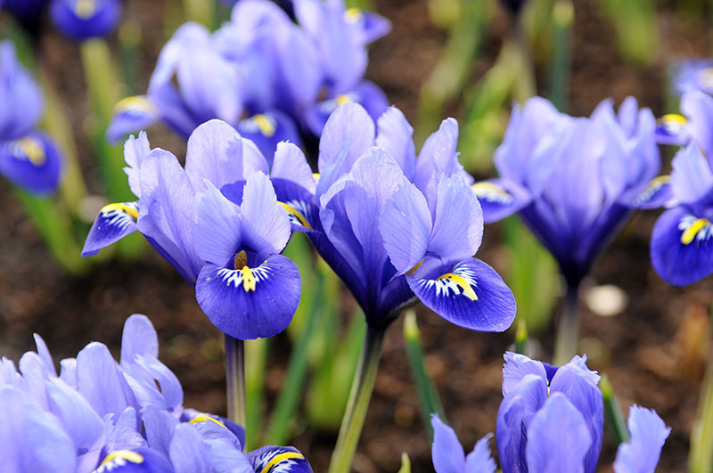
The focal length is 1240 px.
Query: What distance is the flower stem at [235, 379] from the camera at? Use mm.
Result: Roughly 314mm.
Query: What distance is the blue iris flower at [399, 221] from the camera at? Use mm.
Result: Roughly 282mm.
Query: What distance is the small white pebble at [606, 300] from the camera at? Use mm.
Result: Roughly 549mm.
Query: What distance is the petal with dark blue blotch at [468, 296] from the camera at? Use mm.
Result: Roughly 285mm.
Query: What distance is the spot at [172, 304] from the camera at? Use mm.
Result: Roughly 553mm.
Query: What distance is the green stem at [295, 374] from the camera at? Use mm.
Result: Roughly 398mm.
